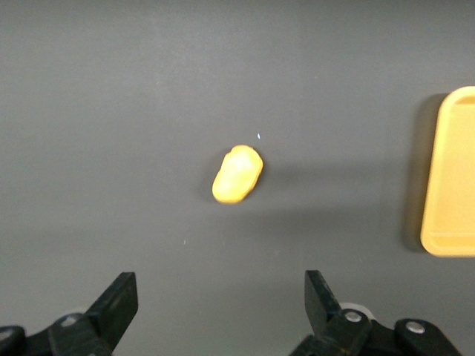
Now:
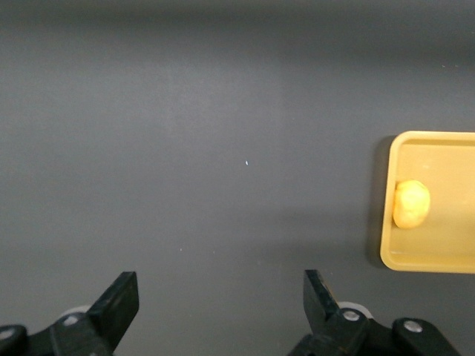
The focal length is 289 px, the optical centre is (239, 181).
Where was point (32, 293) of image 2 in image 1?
[19, 297]
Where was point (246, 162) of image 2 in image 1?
[258, 135]
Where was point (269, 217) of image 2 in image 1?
[287, 200]
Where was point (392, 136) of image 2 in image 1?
[442, 94]
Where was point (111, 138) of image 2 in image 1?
[89, 113]
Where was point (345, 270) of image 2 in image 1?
[377, 256]
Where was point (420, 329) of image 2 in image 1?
on the gripper
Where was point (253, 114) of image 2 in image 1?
[265, 73]
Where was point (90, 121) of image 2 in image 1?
[60, 92]
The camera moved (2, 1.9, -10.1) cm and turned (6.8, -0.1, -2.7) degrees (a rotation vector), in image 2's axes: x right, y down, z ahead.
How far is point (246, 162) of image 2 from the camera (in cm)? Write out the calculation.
Same point in image 1: (258, 135)
Lens distortion: small
Without the rotation = (258, 135) rotated by (-6.8, 0.1, 2.7) degrees = (260, 171)
Disparity in x = 260 - 246 = 14 px
Pixels from centre = 260 - 239 = 21 px
Depth = (focal length * move right - pixels from centre * move ahead) / disparity = (289 * 2 - 21 * (-10.1)) / 14 = (578 - (-212.1)) / 14 = 790.1 / 14 = 56.4 cm
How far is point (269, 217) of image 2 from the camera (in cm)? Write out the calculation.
Same point in image 1: (287, 200)
Lens distortion: small
Without the rotation = (287, 200) rotated by (-6.8, 0.1, 2.7) degrees = (286, 237)
Disparity in y = 237 - 217 = 20 px
Pixels from centre = 237 - 181 = 56 px
Depth = (focal length * move down - pixels from centre * move ahead) / disparity = (289 * 1.9 - 56 * (-10.1)) / 20 = (549.1 - (-565.6)) / 20 = 1114.7 / 20 = 55.7 cm
